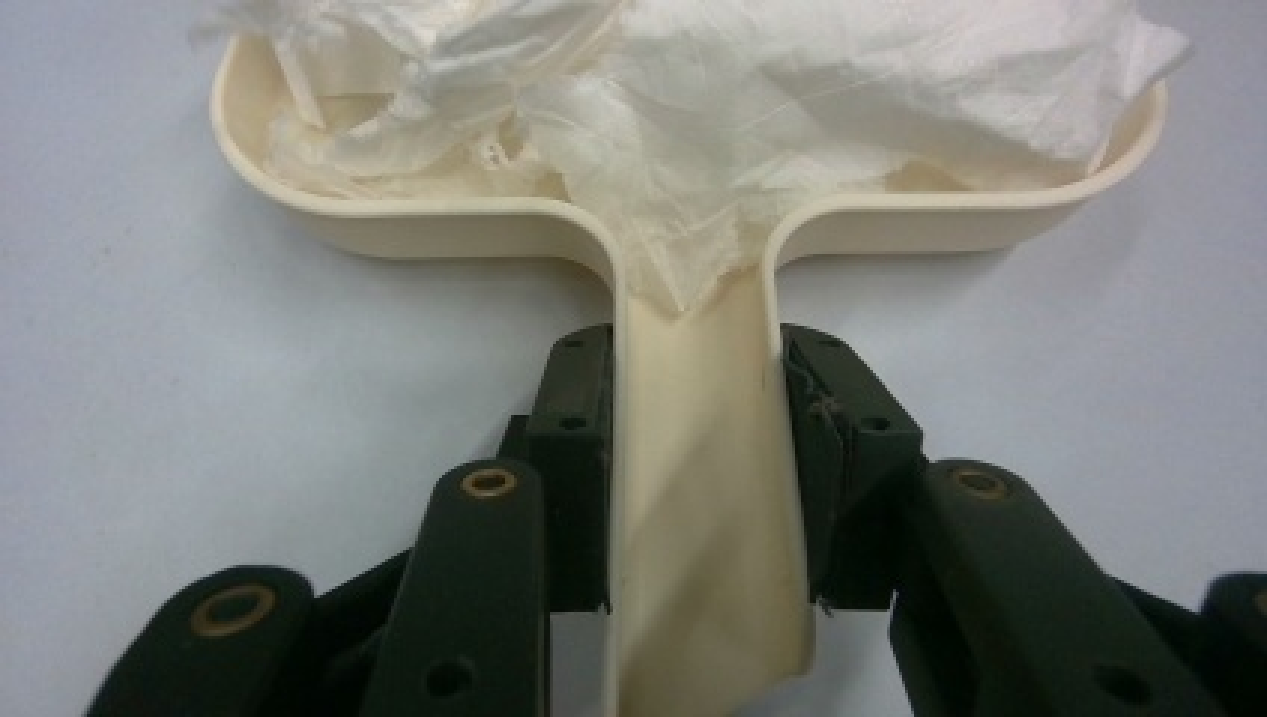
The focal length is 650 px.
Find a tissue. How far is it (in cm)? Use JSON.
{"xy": [706, 112], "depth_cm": 10.4}
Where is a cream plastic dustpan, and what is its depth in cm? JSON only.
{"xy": [709, 634], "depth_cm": 8.5}
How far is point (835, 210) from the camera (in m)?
0.096
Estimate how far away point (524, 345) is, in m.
0.132
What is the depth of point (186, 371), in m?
0.132
